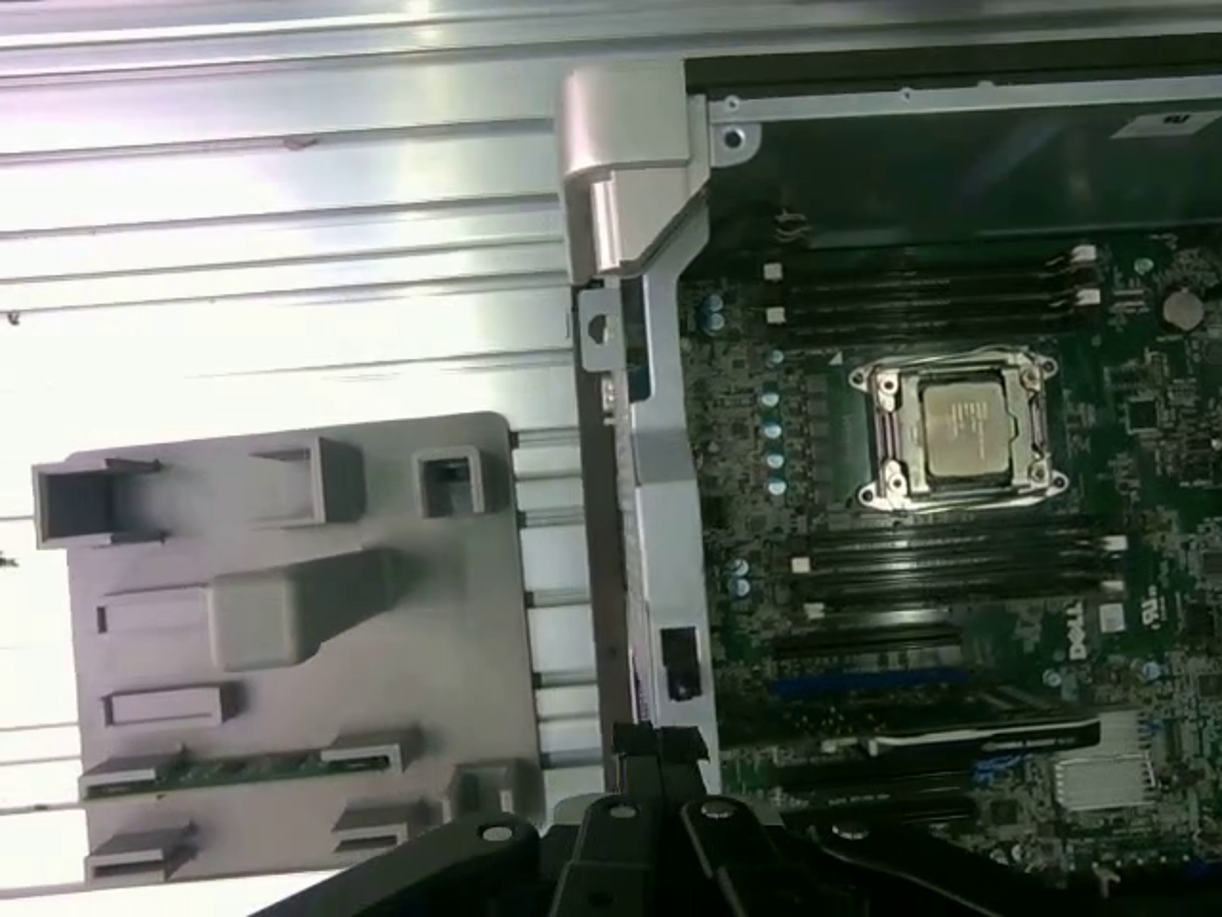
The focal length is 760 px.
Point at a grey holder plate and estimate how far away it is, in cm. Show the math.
Position in the image: (193, 554)
Edge pixels: (75, 672), (528, 627)
Span in pixels = sqrt((528 - 75)^2 + (672 - 627)^2) = 455 px
Physical span: about 21.6 cm
Depth = focal length * physical span / span in pixels = 760 * 21.6 / 455 = 36.1 cm
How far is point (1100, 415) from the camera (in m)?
0.364
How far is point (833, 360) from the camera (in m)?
0.362
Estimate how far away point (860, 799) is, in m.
0.354
